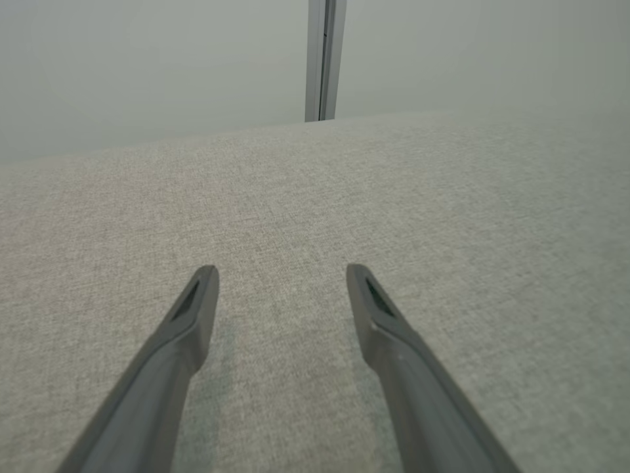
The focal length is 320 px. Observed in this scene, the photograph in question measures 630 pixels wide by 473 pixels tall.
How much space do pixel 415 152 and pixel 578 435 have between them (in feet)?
0.624

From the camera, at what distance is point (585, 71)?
76.5 centimetres

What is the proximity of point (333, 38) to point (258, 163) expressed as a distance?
1.363 ft

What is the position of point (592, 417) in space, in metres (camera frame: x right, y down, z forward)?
(0.085, 0.056, 0.103)

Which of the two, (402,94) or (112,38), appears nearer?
(112,38)

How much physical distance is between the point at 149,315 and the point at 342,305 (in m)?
0.074

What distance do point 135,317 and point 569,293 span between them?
17.5 centimetres

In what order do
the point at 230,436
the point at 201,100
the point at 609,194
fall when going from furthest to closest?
the point at 201,100, the point at 609,194, the point at 230,436

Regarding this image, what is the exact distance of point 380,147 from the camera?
0.252m

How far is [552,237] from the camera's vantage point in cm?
16.8

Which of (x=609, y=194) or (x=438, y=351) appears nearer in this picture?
(x=438, y=351)

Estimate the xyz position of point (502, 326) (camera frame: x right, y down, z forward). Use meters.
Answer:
(0.069, 0.033, 0.126)

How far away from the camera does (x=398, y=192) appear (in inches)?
7.71

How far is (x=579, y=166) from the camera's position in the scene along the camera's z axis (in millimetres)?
235

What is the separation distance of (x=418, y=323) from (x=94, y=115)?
54.9 cm

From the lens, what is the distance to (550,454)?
0.095 metres

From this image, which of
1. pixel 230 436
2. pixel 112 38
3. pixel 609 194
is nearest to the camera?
pixel 230 436

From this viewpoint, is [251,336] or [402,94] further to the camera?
[402,94]

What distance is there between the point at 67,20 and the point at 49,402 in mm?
505

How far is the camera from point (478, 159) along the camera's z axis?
9.31 inches

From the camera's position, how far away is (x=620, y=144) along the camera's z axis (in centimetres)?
27.8

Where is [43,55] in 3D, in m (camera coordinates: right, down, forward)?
(-0.367, -0.245, 0.395)

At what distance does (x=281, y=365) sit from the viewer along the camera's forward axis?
109 mm
